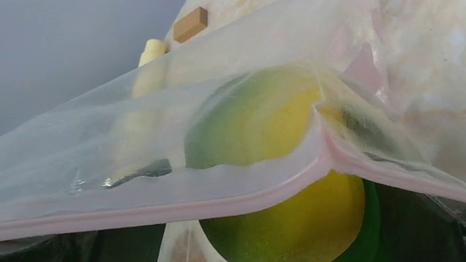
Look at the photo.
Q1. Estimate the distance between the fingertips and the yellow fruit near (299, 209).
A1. 4.5 cm

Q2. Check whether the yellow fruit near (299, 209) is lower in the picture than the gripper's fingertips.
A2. yes

